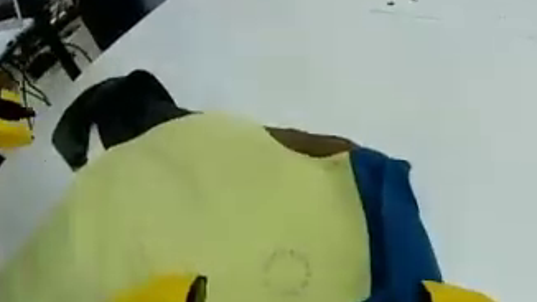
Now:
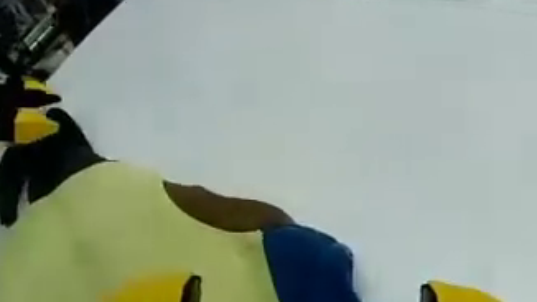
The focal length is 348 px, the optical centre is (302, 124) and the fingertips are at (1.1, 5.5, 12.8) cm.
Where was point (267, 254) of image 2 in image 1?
[354, 168]
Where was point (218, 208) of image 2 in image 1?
[311, 142]
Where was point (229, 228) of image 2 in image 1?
[320, 154]
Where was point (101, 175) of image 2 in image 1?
[191, 125]
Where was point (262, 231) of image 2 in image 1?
[349, 152]
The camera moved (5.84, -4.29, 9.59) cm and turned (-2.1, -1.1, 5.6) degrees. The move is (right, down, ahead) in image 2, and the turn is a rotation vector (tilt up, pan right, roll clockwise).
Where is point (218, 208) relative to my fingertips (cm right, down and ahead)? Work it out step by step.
Match in image 1: (311, 142)
Lens distortion: small
With the camera's turn undone = (311, 142) rotated by (2.1, 1.1, -5.6) degrees = (319, 128)
Shift in x = 319 − 218 = 101 px
Pixels from centre = 319 − 302 = 17 px
Depth = (focal length × move right − pixels from centre × move ahead) / shift = (348 × 5.84 − 17 × 9.59) / 101 = (2032.32 − 163.03) / 101 = 1869.29 / 101 = 18.5 cm
Right of the camera ≈ -4.7 cm
Down from the camera ≈ 4.7 cm
From the fingertips = (right, down, depth) − fingertips = (-4.7, 4.7, 18.5) − (1.1, 5.5, 12.8) = (-5.8, -0.8, 5.7) cm
Would the fingertips close on that exact spot? no
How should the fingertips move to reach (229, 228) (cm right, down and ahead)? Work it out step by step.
Match in image 1: (320, 154)
Lens distortion: small
With the camera's turn undone = (320, 154) rotated by (2.1, 1.1, -5.6) degrees = (329, 139)
Shift in x = 329 − 229 = 100 px
Pixels from centre = 329 − 302 = 27 px
Depth = (focal length × move right − pixels from centre × move ahead) / shift = (348 × 5.84 − 27 × 9.59) / 100 = (2032.32 − 258.93) / 100 = 1773.39 / 100 = 17.7 cm
Right of the camera ≈ -3.9 cm
Down from the camera ≈ 5.6 cm
From the fingertips = (right, down, depth) − fingertips = (-3.9, 5.6, 17.7) − (1.1, 5.5, 12.8) = (-5.0, 0.1, 4.9) cm
Would the fingertips close on that exact spot? no
